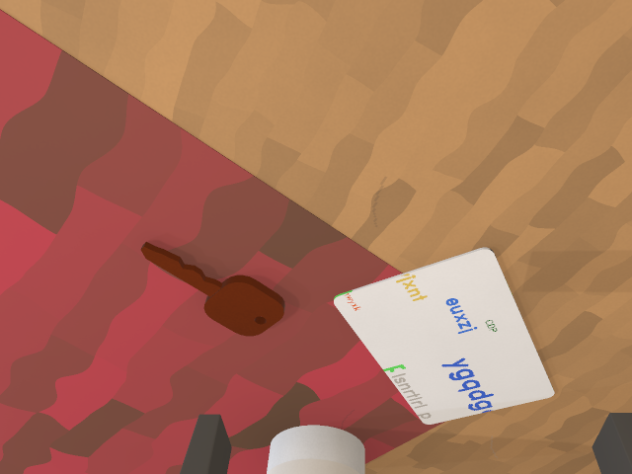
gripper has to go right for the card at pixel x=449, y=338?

Yep.

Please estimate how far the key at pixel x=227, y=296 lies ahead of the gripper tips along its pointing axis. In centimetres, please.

5.1 cm.

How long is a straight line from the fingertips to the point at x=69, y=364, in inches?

5.7 in.

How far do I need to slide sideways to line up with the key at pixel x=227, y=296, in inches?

Left: 2.1 in.

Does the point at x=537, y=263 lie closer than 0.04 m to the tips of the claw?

Nope.

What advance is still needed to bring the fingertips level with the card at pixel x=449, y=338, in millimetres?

53 mm.

